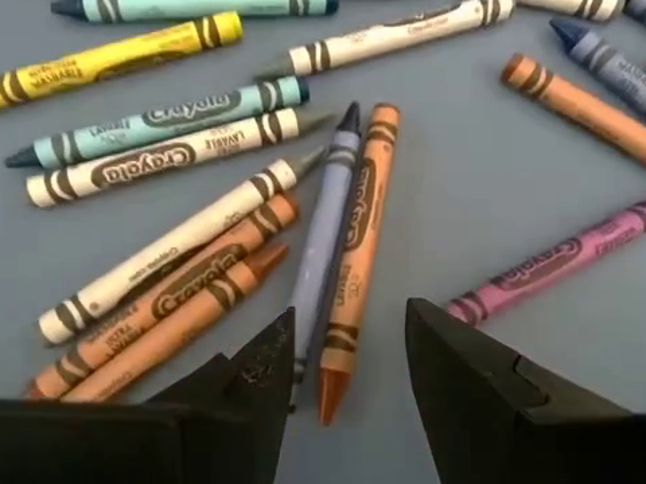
Is the spot at (257, 413) or the spot at (292, 49) the nearer one? Return JSON. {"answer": "spot at (257, 413)"}
How do the spot at (199, 278) and the spot at (643, 155) compare, which is closer to the camera? Return JSON. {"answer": "spot at (199, 278)"}
what is distance of the spot at (604, 218) to the camera
[centimeters] Return JSON. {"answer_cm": 13.5}
does the spot at (241, 194) exceed 20 centimeters in distance from the camera
Return JSON. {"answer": false}
Guess how far the spot at (330, 386) is from the lens. [centimeters] Return JSON. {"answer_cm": 10.9}
